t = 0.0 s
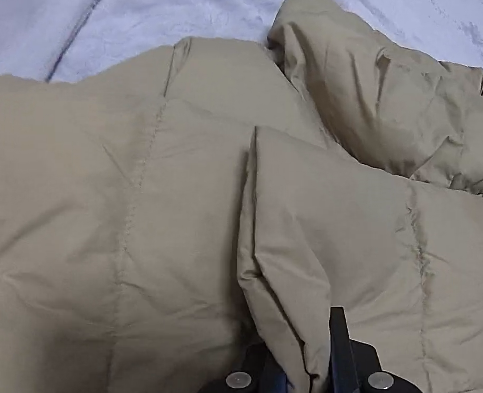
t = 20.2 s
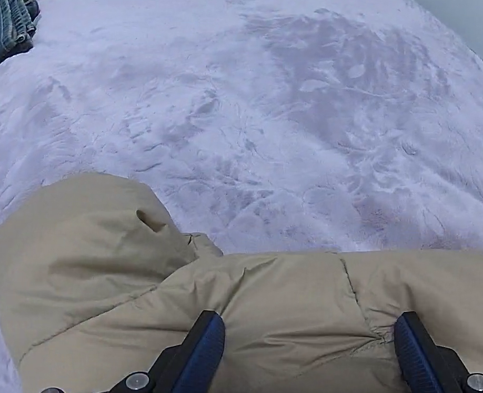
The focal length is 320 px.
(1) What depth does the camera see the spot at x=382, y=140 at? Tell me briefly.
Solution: About 10.9 inches from the camera.
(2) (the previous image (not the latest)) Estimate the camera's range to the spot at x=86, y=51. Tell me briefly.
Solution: Around 7.5 inches.
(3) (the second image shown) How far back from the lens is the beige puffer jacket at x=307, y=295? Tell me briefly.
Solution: Looks like 4.9 inches.
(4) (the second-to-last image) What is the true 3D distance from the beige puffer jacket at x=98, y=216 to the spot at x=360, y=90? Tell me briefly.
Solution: About 5.7 inches, straight-line.
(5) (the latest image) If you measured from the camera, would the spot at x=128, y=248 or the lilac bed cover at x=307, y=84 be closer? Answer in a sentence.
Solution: Pretty sure it's the spot at x=128, y=248.
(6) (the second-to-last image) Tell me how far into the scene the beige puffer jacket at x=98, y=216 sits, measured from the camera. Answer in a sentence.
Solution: I'd say 4.5 inches.
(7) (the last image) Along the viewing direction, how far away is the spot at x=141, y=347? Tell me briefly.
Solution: Estimated at 4.6 inches.
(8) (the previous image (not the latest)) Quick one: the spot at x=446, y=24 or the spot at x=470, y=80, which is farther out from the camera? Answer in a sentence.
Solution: The spot at x=446, y=24 sits farther back.
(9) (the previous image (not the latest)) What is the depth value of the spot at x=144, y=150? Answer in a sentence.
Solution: That's 5.0 inches.
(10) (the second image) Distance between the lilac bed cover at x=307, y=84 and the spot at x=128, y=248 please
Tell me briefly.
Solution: 9.8 inches or so.
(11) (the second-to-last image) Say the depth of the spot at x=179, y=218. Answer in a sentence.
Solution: I'd estimate 4.8 inches.
